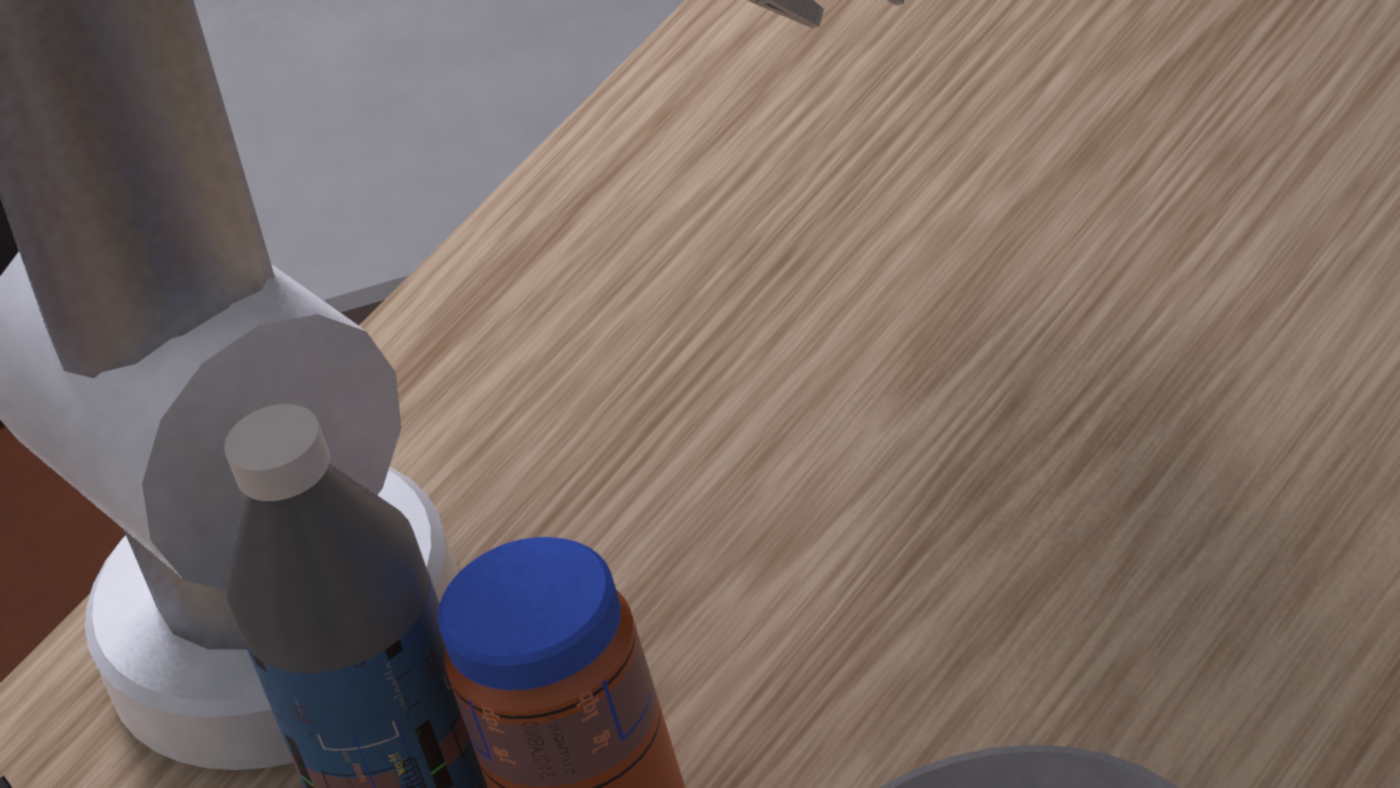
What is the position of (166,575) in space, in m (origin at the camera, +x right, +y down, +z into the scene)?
(-0.183, 0.062, 1.247)

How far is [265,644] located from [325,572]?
34 mm

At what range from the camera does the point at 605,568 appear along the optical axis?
113.5 cm

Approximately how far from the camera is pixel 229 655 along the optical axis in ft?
4.138

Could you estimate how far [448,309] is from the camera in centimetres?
143.9

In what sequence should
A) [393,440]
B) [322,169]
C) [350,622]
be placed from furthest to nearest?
[322,169] → [393,440] → [350,622]

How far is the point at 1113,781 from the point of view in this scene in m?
1.153

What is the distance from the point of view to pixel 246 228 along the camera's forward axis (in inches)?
46.54

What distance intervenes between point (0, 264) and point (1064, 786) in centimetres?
149.9

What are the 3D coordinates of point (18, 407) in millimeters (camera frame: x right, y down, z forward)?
(-231, 5, 1228)

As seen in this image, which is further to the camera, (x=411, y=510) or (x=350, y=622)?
(x=411, y=510)

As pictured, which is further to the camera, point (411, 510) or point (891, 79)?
point (891, 79)

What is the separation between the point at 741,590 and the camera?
128.4 centimetres

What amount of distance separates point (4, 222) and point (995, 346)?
1.301 metres

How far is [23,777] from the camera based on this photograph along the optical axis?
1288mm

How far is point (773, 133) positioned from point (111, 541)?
107.1 centimetres

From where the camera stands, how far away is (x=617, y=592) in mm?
1153
